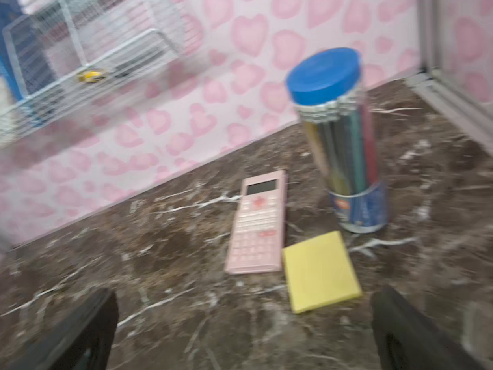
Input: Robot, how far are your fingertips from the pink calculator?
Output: 292 mm
